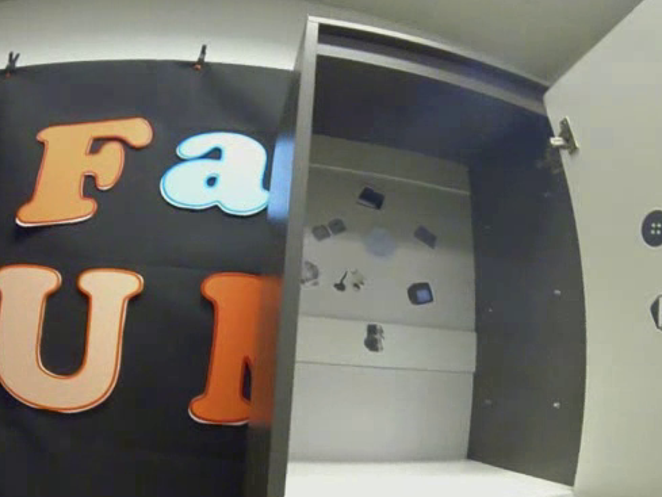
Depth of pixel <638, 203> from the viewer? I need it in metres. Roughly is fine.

0.39 m, roughly.

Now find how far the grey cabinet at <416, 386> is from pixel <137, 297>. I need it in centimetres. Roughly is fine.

It's about 50 cm.

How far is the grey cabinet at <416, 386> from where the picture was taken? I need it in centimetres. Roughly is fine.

It's about 63 cm away.

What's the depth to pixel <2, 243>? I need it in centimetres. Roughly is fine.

It's roughly 69 cm from the lens.

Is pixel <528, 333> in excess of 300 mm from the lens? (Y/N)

Y.

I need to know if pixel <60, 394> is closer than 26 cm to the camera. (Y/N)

N.

